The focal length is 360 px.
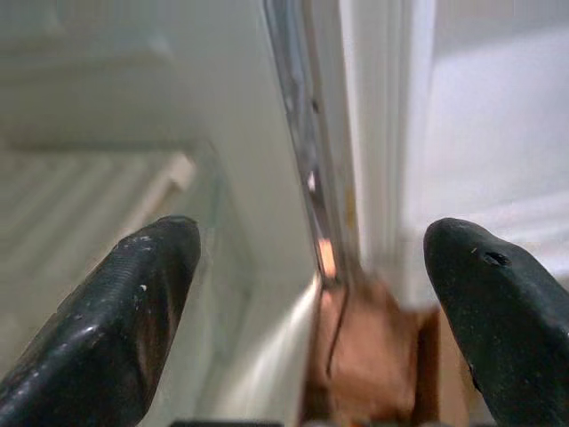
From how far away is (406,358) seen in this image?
0.456m

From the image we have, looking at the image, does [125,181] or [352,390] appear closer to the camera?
[125,181]

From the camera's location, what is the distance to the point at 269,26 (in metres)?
0.251

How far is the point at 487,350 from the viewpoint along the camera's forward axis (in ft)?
0.239

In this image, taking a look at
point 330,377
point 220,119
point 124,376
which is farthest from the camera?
point 330,377

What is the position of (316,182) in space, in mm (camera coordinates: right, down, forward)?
(30, -31, 356)

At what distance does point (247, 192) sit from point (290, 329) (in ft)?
0.566

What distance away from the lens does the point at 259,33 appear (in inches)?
9.99

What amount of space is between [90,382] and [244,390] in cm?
35.9

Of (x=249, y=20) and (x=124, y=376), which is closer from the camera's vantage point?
(x=124, y=376)

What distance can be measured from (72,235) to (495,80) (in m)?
0.339

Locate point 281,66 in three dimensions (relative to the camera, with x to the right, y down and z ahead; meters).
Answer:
(-0.003, -0.113, 0.272)

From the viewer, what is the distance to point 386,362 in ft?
1.465

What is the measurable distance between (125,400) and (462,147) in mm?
352

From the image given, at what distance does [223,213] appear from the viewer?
0.377m

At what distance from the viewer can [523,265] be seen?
0.223 feet

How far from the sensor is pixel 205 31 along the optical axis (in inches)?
10.09

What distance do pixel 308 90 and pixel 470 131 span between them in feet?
0.518

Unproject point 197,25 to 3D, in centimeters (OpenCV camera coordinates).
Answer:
(-6.2, -13.5, 25.4)

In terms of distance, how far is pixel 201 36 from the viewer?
10.21 inches

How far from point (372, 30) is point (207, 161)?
179 millimetres

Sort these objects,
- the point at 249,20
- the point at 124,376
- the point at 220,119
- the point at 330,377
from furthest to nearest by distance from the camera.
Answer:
the point at 330,377 > the point at 220,119 > the point at 249,20 > the point at 124,376

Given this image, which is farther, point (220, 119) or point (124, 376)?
point (220, 119)
